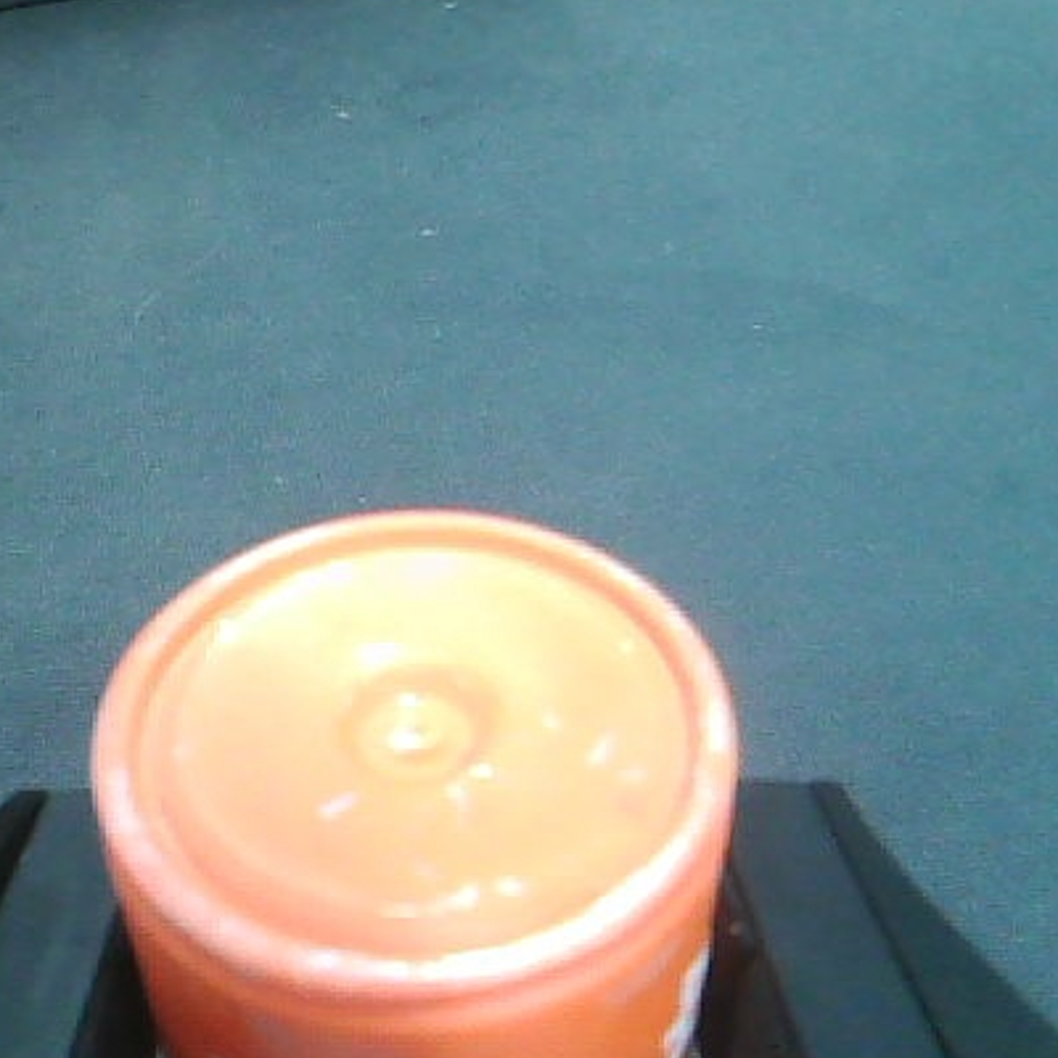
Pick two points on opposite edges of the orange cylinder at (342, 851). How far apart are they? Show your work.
Actual span ≈ 4.1 cm
Edges: (107, 851), (723, 851)
Span in the image = 723 - 107 = 616 px
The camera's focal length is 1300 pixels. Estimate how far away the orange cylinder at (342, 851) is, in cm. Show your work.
Distance from the camera = focal length * actual span / span in the image = 1300 * 4.1 / 616 = 8.7 cm
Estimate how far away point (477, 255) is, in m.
0.66
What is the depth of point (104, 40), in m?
0.83
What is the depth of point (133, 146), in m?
0.74
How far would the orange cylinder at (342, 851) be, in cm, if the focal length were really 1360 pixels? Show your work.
Distance from the camera = focal length * actual span / span in the image = 1360 * 4.1 / 616 = 9.1 cm
